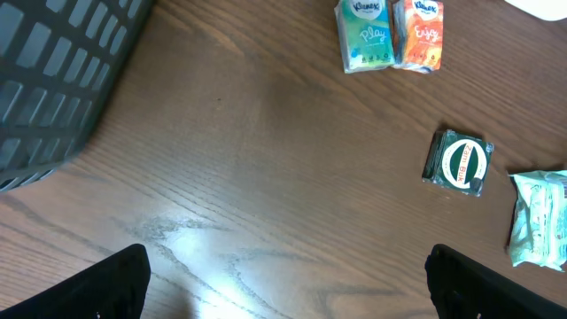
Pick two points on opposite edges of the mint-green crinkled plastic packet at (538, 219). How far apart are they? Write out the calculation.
Physical size ≈ 11.4 cm
Edge pixels: (538, 171), (538, 264)
Apparent size = 264 - 171 = 93 px
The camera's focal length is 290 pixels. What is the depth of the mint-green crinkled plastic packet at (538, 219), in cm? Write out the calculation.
Distance = focal length × physical size / apparent size = 290 × 11.4 / 93 = 35.5 cm
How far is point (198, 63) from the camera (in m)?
0.311
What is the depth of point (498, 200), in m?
0.358
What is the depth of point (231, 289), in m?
0.323
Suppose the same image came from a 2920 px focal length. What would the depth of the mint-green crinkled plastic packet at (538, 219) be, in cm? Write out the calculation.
Distance = focal length × physical size / apparent size = 2920 × 11.4 / 93 = 357.9 cm
